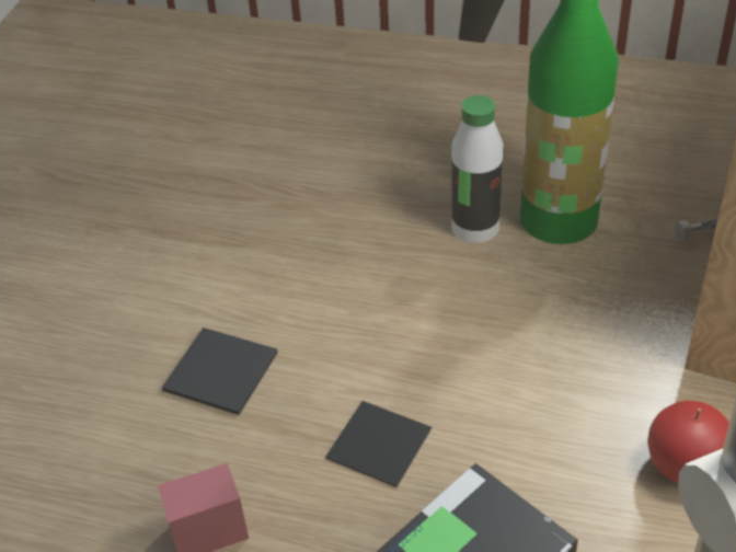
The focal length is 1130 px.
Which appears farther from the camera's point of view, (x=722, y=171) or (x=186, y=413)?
(x=722, y=171)

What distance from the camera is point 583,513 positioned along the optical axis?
34.26 inches

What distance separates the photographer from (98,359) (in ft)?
3.30

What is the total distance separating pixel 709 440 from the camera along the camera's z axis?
2.773 ft

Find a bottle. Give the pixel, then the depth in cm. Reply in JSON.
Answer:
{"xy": [476, 172], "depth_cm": 103.0}

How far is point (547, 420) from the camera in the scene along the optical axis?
36.82 inches

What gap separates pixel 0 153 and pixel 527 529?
2.412 ft

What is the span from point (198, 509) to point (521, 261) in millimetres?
410

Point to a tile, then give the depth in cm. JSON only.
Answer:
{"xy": [220, 370], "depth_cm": 98.3}

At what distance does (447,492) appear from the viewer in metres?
0.84

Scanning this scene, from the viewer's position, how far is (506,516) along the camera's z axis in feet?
2.70

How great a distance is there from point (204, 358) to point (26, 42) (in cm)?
60.4

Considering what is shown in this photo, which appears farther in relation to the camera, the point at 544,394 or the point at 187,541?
the point at 544,394

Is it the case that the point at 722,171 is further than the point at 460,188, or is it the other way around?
the point at 722,171

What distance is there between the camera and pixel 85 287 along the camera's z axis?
3.521ft

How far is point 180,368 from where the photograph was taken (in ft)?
3.24

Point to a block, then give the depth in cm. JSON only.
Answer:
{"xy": [204, 510], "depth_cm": 82.3}

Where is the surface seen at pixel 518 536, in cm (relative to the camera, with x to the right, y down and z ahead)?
(10.8, 18.7, 81.1)

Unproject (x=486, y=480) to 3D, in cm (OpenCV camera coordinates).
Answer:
(8.9, 15.3, 84.7)

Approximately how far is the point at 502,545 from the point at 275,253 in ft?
1.32
